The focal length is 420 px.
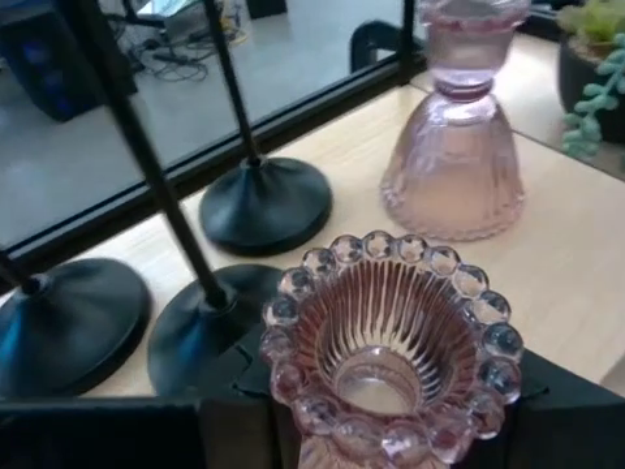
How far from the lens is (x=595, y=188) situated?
21.0 centimetres

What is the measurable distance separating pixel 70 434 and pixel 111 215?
266 millimetres

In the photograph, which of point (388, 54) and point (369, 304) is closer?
point (369, 304)

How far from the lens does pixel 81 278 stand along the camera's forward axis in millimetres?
187

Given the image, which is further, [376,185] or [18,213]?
[18,213]

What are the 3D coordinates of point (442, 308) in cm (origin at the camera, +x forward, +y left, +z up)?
(7.7, -2.4, -1.4)

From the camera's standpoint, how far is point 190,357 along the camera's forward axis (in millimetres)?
159

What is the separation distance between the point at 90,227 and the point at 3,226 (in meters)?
1.602

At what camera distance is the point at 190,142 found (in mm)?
1897

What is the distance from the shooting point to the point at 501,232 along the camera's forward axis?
19.7 cm

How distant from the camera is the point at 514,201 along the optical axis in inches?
7.90

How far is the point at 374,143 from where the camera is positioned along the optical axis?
0.261 meters

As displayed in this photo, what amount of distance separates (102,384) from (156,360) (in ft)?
0.089

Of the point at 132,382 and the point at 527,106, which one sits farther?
the point at 527,106

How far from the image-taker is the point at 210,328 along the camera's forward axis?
16.0 centimetres

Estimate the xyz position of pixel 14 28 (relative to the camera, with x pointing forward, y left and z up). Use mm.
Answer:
(1879, 1296, 900)

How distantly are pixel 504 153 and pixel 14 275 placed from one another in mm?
209
